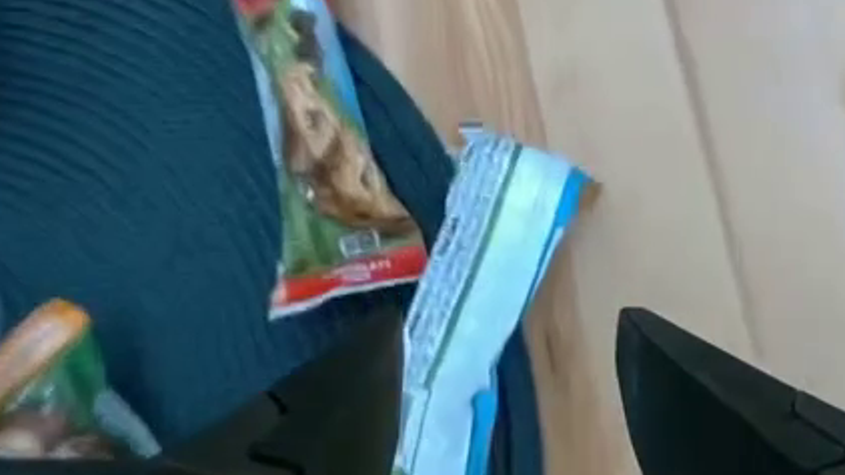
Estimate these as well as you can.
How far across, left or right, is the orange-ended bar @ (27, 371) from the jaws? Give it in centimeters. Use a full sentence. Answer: The left-right offset of the orange-ended bar @ (27, 371) with respect to the end effector is 11.7 cm to the left.
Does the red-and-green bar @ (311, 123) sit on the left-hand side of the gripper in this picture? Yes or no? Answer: yes
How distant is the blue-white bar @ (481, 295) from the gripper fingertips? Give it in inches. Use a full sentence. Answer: The gap from the gripper tips to the blue-white bar @ (481, 295) is around 1.6 in.
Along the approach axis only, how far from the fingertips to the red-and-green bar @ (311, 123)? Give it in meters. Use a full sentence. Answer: Projected onto the approach axis, the distance from the fingertips to the red-and-green bar @ (311, 123) comes to 0.072 m.
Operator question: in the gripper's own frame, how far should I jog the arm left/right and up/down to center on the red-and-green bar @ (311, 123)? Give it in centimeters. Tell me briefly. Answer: It's 4.8 cm to the left and 2.4 cm up.
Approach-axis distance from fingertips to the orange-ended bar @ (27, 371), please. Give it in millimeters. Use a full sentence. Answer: The orange-ended bar @ (27, 371) lies ahead of the gripper tips, along the gripper axis, by 41 mm.
